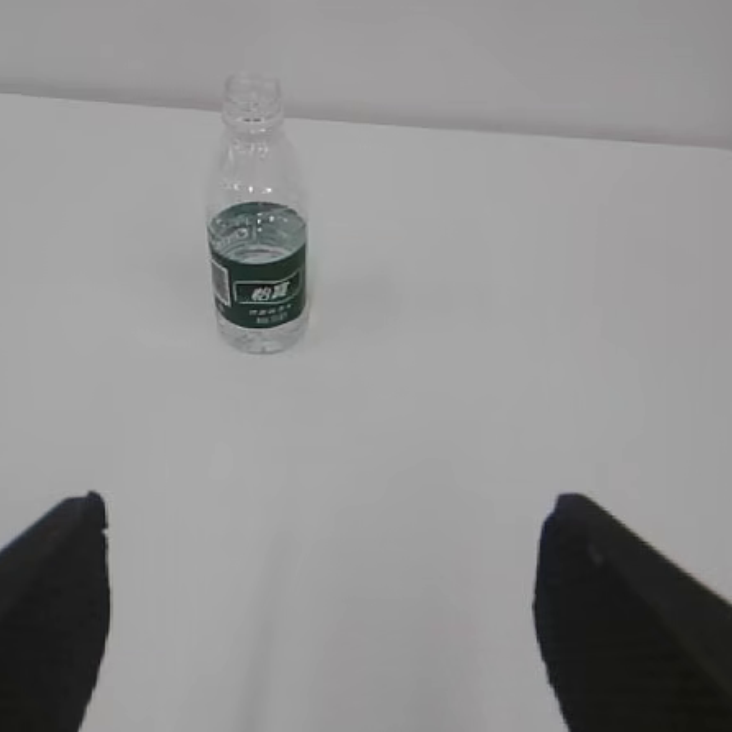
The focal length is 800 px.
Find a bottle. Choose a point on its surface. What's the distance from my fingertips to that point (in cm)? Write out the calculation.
Where the fingertips would meet: pixel (319, 522), depth ≈ 12.1 cm
Bottle: pixel (255, 217), depth ≈ 45.5 cm
Ahead = object depth - fingertip depth = 45.5 - 12.1 = 33.4 cm
Right of the fingertips ≈ -3.9 cm
Down from the fingertips ≈ -10.2 cm
Distance = √(ahead² + right² + down²) = √(33.4² + (-3.9)² + (-10.2)²) = 35.1 cm
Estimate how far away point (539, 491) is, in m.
0.459
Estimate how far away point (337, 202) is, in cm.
63.8
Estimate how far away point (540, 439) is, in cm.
48.5
